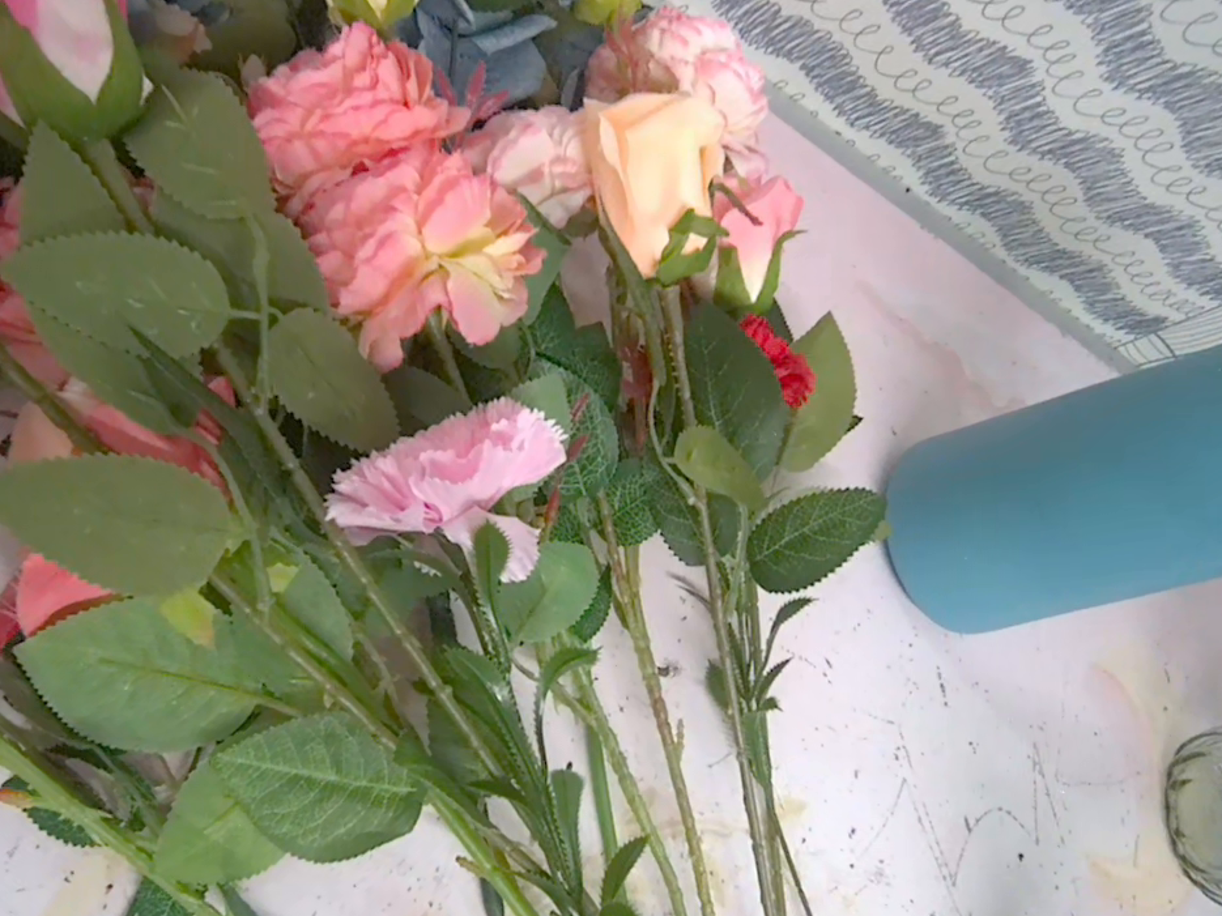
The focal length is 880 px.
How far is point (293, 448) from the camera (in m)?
0.256
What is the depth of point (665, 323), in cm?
30.8
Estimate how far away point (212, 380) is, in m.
0.234
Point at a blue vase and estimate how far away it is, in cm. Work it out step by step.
Pixel: (1186, 472)
Endpoints: (1160, 363), (1218, 576)
Apparent size = √((1218 − 1160)² + (576 − 363)²) = 221 px
Actual size ≈ 8.3 cm
Depth = focal length × actual size / apparent size = 880 × 8.3 / 221 = 33.0 cm
